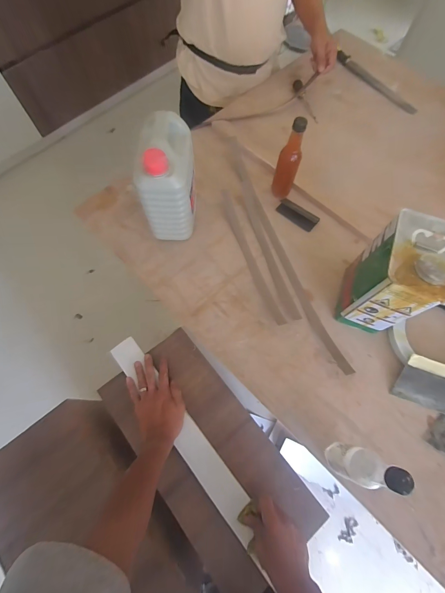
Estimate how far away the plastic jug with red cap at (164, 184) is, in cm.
64.4
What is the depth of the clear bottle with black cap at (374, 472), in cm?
46.1
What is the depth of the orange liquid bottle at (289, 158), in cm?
69.3
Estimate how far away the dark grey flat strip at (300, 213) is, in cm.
75.8
